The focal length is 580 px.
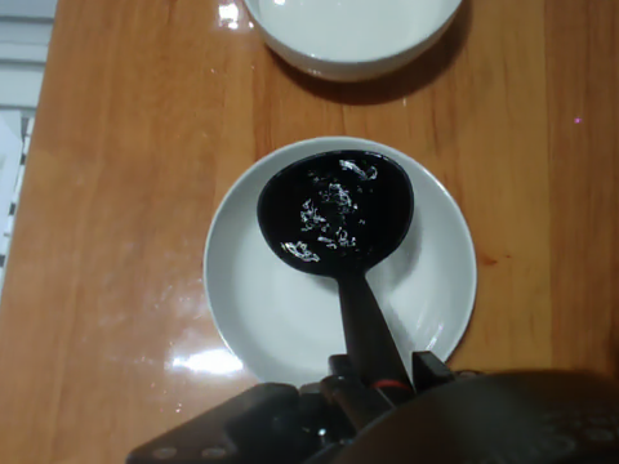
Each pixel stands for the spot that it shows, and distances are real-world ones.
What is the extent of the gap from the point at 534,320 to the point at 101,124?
39.5 cm

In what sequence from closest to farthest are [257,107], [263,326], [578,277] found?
[263,326] → [578,277] → [257,107]

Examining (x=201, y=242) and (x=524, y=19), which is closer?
(x=201, y=242)

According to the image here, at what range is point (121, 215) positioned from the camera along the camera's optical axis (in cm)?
48.5

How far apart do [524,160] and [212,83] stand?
0.274 meters

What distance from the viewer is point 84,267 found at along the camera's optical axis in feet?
1.559

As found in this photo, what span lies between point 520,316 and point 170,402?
0.281 metres

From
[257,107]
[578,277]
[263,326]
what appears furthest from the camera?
[257,107]

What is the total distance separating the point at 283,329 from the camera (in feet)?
1.456

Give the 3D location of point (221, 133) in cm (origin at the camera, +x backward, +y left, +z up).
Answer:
(-50.2, 7.7, 8.5)

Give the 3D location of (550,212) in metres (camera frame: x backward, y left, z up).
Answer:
(-0.484, -0.194, 0.016)

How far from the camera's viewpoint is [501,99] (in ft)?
1.662

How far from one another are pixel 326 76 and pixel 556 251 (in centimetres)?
23.0

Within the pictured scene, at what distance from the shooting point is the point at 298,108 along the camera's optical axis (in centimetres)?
50.6

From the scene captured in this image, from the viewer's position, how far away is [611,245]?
47.7cm

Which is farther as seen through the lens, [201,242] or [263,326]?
[201,242]

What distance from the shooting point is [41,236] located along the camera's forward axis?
18.96 inches

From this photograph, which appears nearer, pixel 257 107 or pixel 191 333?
pixel 191 333

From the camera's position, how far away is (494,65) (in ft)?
1.685

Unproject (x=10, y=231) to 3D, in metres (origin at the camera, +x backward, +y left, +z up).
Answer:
(-0.484, 0.252, 0.001)

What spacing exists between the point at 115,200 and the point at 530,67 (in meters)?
0.373

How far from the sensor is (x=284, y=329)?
44.4cm

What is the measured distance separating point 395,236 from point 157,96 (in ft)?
0.953
